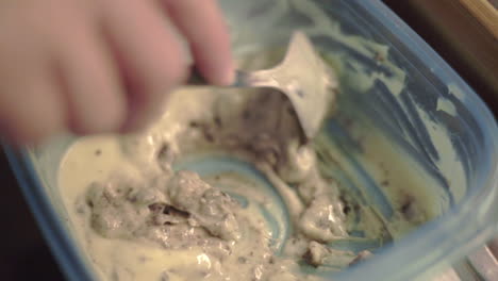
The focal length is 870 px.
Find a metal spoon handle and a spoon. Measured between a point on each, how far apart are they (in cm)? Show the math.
Metal spoon handle: pixel (238, 79), depth ≈ 43.0 cm
Spoon: pixel (295, 82), depth ≈ 46.4 cm
Offset in the image plane ≈ 3.0 cm
Depth offset = 46.4 − 43.0 = 3.4 cm
Distance = √(offset in the image plane² + depth offset²) = √(3.0² + 3.4²) = 4.5 cm
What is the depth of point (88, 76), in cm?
30.6
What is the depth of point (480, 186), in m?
0.38
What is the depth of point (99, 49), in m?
0.31
